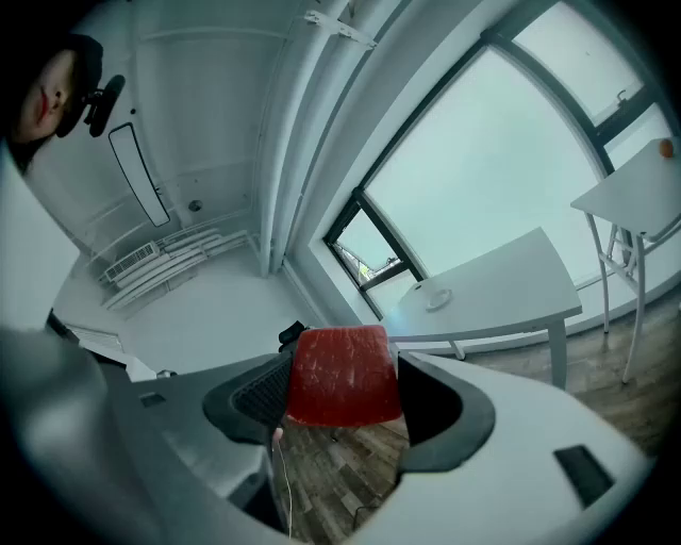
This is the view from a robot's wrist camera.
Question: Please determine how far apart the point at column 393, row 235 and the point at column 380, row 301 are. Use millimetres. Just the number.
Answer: 1012

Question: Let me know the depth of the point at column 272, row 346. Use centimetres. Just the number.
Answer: 238.1

